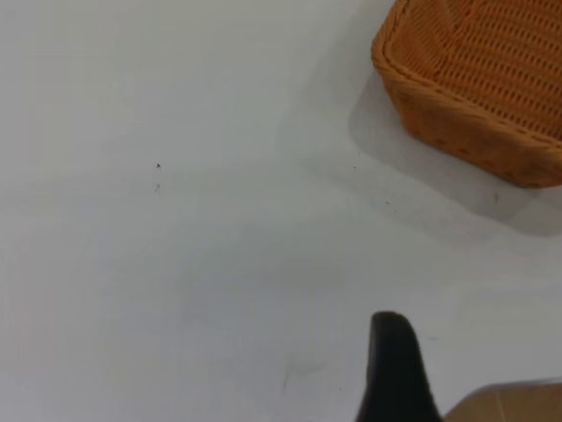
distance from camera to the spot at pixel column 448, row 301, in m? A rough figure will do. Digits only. 0.44
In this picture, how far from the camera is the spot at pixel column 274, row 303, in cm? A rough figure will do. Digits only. 44
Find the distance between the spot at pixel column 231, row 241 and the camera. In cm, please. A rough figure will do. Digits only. 47
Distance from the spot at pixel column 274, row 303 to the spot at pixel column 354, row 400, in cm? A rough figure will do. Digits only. 9
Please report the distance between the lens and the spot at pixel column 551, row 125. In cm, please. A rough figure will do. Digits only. 49
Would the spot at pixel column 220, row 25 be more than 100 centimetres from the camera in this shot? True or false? False.
